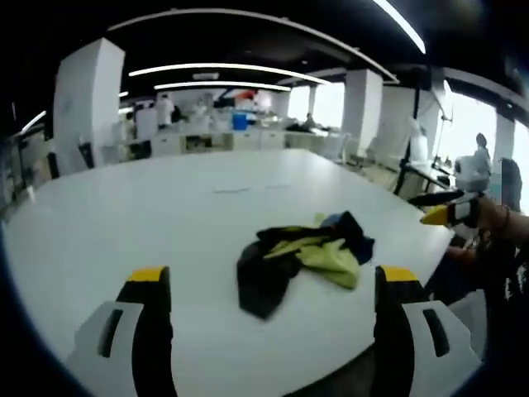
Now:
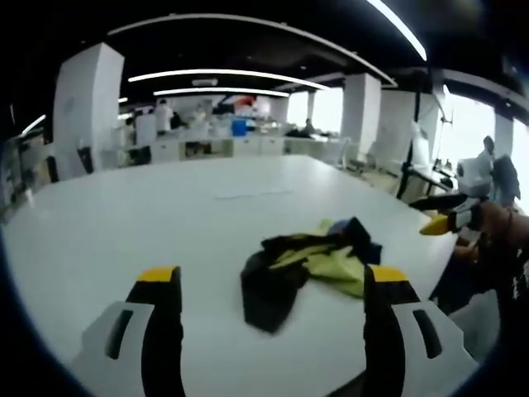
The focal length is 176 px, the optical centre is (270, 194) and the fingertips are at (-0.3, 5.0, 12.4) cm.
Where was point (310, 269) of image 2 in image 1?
[303, 259]
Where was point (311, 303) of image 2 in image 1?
[303, 293]
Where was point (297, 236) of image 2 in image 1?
[291, 228]
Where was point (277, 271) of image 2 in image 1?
[271, 261]
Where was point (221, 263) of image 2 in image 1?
[218, 253]
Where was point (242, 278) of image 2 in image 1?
[237, 267]
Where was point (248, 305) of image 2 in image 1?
[242, 292]
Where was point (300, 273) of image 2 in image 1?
[292, 263]
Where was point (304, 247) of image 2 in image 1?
[298, 239]
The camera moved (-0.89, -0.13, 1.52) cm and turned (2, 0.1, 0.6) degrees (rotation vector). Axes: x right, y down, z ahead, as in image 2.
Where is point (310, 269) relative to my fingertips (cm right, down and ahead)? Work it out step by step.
In image 1: (303, 259)
Lens distortion: small
With the camera's turn undone = (303, 259) rotated by (-2, -0.1, -0.6) degrees = (304, 266)
Shift in x = 304 - 310 = -6 px, too small to triangulate
Depth ~ 29.3 cm
Right of the camera ~ 7.2 cm
Down from the camera ~ 13.5 cm
Offset = (right, down, depth) - fingertips = (7.2, 13.5, 29.3) - (-0.3, 5.0, 12.4) = (7.5, 8.5, 16.9) cm
Between the fingers? no
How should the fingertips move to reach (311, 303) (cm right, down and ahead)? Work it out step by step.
In image 1: (303, 293)
Lens distortion: too large to triangulate
Depth ~ 23.7 cm
Right of the camera ~ 6.5 cm
Down from the camera ~ 17.5 cm
Offset = (right, down, depth) - fingertips = (6.5, 17.5, 23.7) - (-0.3, 5.0, 12.4) = (6.8, 12.5, 11.3) cm
Between the fingers? no
